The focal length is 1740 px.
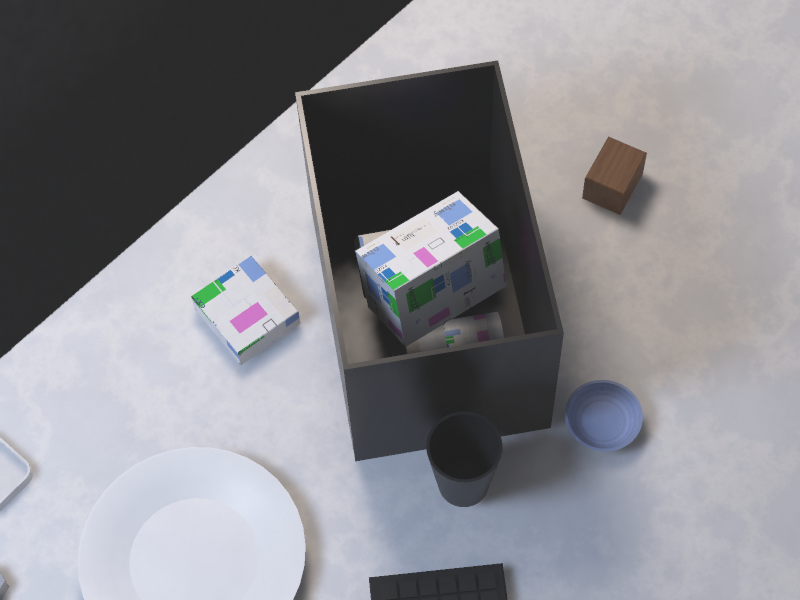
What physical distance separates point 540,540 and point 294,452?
0.857 feet

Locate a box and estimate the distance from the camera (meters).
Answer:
[246, 310], 1.794 meters

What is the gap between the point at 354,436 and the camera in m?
1.69

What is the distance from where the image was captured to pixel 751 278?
6.007 ft

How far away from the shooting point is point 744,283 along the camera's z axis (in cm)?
182.8

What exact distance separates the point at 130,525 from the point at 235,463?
0.12m

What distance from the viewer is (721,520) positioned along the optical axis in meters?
1.71

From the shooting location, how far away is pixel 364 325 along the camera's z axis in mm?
1813

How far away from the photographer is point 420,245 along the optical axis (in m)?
1.62

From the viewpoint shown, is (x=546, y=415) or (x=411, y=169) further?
(x=411, y=169)

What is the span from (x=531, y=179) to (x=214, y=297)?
0.37 meters

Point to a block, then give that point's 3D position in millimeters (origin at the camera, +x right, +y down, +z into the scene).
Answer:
[614,175], at (226, -131, 1840)

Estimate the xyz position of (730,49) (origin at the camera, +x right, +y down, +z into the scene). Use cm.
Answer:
(37.2, -28.2, 196.3)

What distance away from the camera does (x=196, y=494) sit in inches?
68.14

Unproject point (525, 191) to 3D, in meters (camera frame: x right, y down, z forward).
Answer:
(0.117, -0.101, 1.631)

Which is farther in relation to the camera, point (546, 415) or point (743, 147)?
point (743, 147)

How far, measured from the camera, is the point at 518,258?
5.759 feet

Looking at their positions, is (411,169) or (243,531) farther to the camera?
(411,169)

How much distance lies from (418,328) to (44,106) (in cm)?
54.9
